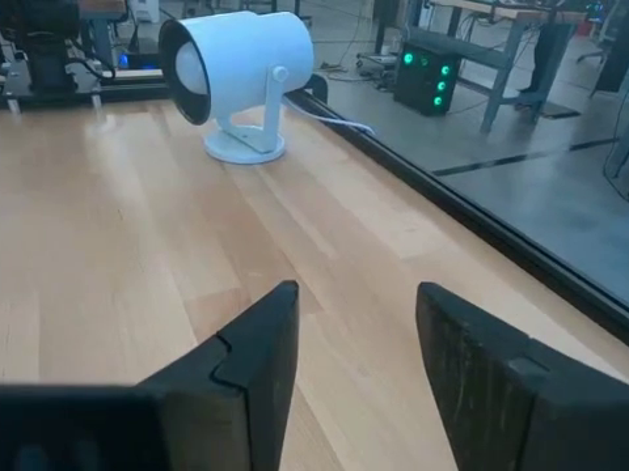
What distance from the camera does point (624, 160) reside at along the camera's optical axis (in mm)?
2741

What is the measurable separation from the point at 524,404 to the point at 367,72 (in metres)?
4.046

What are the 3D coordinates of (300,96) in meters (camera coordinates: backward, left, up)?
(-0.692, 0.022, 0.227)

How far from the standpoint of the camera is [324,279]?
13.48 inches

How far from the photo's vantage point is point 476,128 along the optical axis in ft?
10.242

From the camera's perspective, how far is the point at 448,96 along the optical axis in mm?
3281

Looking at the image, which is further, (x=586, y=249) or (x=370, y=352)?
(x=586, y=249)

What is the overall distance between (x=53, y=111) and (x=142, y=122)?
0.121m

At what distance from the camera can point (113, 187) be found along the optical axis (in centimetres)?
42.3

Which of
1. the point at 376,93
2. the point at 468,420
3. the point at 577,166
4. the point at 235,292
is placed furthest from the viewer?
the point at 376,93

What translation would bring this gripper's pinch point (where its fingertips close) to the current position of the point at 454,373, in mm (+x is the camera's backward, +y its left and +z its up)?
(26, -17, -9)

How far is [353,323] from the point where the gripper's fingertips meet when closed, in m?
0.201

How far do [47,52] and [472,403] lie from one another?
28.41 inches

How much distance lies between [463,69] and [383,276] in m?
3.911

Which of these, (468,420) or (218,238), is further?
(218,238)

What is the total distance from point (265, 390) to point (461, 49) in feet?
11.360

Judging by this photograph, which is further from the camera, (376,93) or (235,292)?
(376,93)

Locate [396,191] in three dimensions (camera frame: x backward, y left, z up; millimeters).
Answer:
(-478, -92, 49)

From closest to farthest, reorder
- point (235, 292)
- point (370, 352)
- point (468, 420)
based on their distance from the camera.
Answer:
point (468, 420)
point (370, 352)
point (235, 292)

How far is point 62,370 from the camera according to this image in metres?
0.249

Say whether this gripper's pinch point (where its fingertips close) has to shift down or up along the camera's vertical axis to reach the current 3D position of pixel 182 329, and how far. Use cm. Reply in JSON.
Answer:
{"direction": "down", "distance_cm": 4.5}

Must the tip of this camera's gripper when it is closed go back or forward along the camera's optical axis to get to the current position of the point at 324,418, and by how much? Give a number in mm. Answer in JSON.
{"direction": "forward", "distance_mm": 133}

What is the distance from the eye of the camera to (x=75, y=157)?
1.526 ft

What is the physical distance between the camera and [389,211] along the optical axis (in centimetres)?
44.2

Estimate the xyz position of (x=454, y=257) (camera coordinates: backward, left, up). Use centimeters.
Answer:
(-38.5, -12.6, -2.0)

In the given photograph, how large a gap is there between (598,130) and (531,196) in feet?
4.729

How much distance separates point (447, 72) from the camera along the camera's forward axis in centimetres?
313.7
